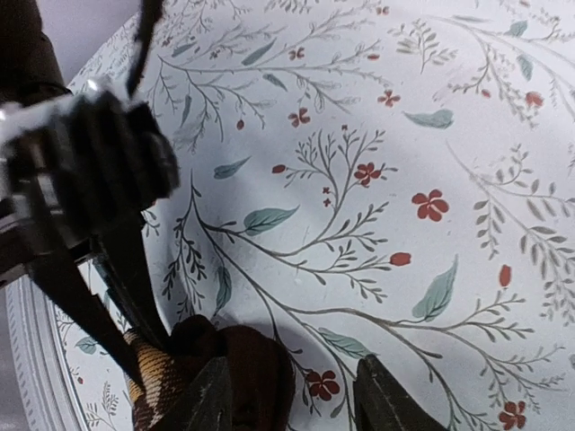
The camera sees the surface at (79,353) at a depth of 186 mm.
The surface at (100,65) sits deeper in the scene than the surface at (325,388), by 257 mm.
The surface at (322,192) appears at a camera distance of 156 mm.
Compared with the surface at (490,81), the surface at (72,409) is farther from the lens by 32 mm.
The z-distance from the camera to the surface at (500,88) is 135 mm.
